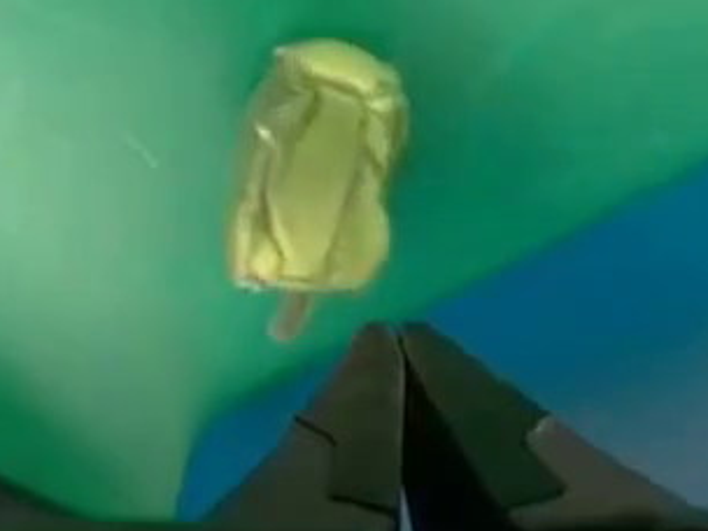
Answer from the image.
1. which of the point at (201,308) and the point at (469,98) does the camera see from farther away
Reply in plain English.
Between the point at (201,308) and the point at (469,98), the object deeper in the scene is the point at (201,308).
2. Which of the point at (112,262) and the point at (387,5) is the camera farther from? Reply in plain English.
Of the two, the point at (112,262) and the point at (387,5), the farther is the point at (112,262).
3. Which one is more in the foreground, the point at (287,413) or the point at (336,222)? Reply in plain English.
In the comparison between the point at (287,413) and the point at (336,222), the closer to the camera is the point at (336,222).
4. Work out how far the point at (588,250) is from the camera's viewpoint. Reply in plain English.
The depth of the point at (588,250) is 0.130 metres.
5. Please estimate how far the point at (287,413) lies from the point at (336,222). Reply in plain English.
Measured in 3D, the distance from the point at (287,413) to the point at (336,222) is 0.047 metres.
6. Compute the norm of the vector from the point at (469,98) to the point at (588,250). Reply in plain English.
The Euclidean distance from the point at (469,98) to the point at (588,250) measures 0.035 metres.
